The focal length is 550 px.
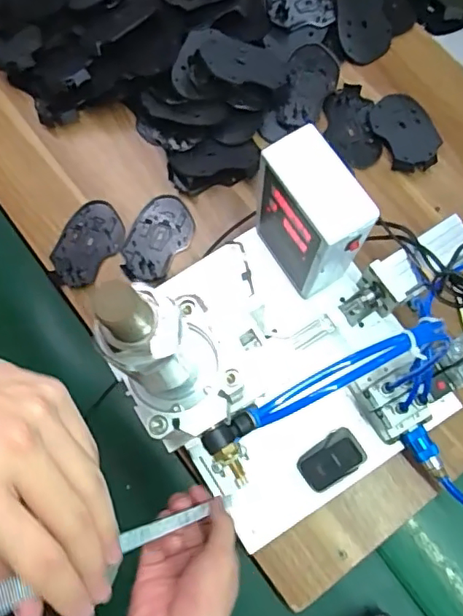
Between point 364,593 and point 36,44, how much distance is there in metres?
0.793

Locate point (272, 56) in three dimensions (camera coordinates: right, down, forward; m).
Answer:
(0.054, -0.332, 0.722)

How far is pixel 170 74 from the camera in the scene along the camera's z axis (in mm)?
687

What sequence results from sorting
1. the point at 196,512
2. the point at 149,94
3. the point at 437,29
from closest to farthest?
the point at 196,512
the point at 149,94
the point at 437,29

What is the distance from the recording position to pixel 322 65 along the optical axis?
0.729 m

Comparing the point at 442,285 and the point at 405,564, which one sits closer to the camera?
the point at 442,285

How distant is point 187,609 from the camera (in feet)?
1.247

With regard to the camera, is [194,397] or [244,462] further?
[244,462]

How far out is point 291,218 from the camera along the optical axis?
0.526m

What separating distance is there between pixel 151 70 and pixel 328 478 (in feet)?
1.743

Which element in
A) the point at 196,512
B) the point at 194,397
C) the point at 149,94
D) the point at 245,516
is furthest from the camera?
the point at 149,94

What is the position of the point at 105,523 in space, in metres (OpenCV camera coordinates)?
(-0.062, 0.106, 0.271)

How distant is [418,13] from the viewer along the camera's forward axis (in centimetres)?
79.1

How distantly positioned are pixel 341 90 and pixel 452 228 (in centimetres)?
26.9

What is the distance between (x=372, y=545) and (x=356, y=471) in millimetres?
81

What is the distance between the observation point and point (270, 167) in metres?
0.495

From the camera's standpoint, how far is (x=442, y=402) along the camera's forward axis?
1.983 feet

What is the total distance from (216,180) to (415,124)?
268mm

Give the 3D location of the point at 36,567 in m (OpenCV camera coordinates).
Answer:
(-0.079, 0.106, 0.224)

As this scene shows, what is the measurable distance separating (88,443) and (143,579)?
0.201m

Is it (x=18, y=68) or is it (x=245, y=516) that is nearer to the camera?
(x=245, y=516)

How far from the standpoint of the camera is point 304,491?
59.1 centimetres

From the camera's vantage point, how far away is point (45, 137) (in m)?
0.731
